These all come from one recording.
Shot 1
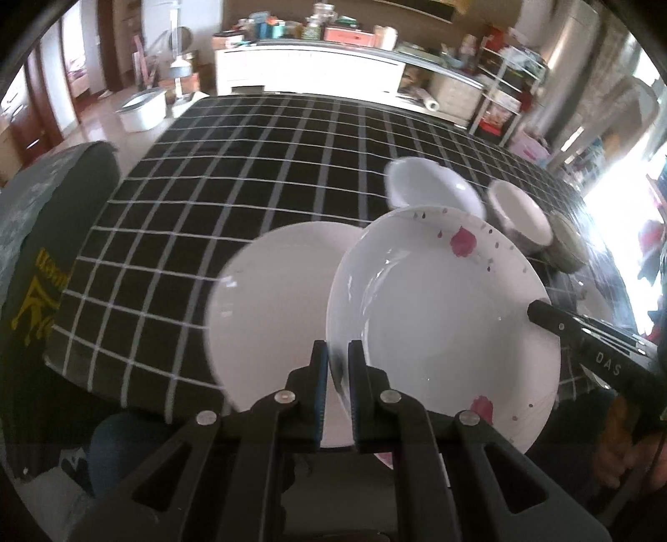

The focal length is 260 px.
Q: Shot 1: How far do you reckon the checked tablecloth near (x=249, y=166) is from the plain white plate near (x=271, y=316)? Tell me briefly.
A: About 21.9 cm.
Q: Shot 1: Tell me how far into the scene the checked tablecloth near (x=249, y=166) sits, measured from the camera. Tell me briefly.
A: It's roughly 29.8 cm from the lens.
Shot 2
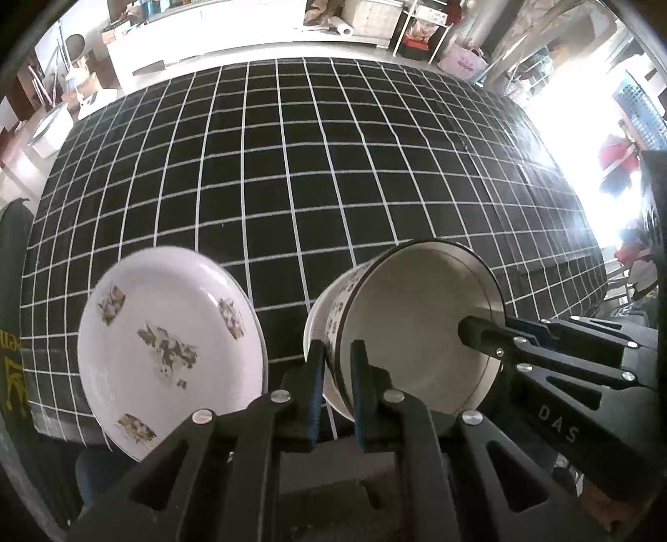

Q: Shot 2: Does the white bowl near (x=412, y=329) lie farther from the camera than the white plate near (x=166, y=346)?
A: no
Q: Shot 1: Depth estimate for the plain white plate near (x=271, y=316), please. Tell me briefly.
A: Approximately 18.5 cm.
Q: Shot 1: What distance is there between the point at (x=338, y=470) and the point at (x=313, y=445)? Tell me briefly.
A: It comes to 13.6 cm.
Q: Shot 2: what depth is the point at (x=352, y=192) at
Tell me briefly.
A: It's roughly 27.2 cm from the lens.
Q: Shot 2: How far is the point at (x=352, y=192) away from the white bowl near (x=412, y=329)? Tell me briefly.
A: Approximately 18.0 cm.
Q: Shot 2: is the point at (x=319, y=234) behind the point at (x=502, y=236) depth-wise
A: no
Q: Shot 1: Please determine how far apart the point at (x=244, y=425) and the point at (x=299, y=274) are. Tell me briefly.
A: The distance is about 14.5 cm.
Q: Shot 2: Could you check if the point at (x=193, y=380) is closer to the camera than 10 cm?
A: no
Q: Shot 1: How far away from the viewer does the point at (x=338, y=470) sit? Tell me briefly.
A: 15.6 cm, roughly.
